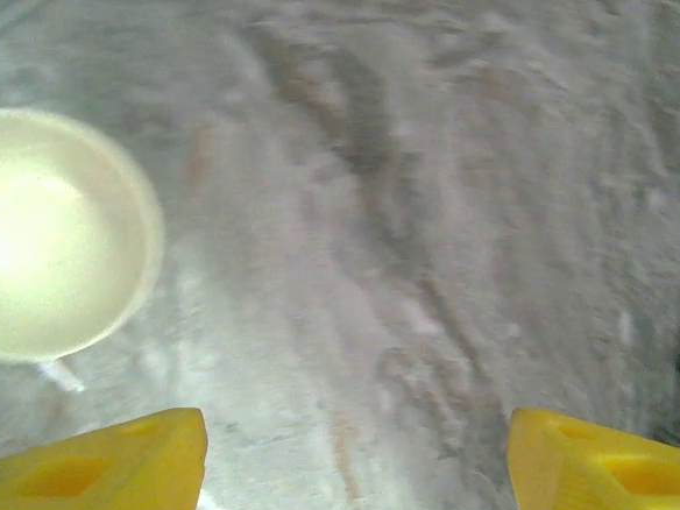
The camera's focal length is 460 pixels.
Can you see whether the plain white bowl at (x=48, y=232) or pixel (x=206, y=248) is farther from the camera?
(A) the plain white bowl at (x=48, y=232)
(B) pixel (x=206, y=248)
(B) pixel (x=206, y=248)

Tell me if pixel (x=673, y=475) is farther away than pixel (x=64, y=228).
(A) No
(B) Yes
(A) No

Find the distance between pixel (x=107, y=101) and the camera.
(A) 15.4 cm
(B) 27.0 cm
(B) 27.0 cm

Pixel (x=434, y=382): more than 76 cm from the lens or not?
(A) Yes
(B) No
(B) No

Depth estimate for pixel (x=274, y=121), please.
(A) 29.5 cm
(B) 15.1 cm
(C) 57.9 cm
(D) 7.7 cm
(A) 29.5 cm

What's the depth of pixel (x=156, y=491) in this frame?
(A) 12.9 cm
(B) 2.3 cm
(C) 7.2 cm
(D) 4.1 cm
(C) 7.2 cm

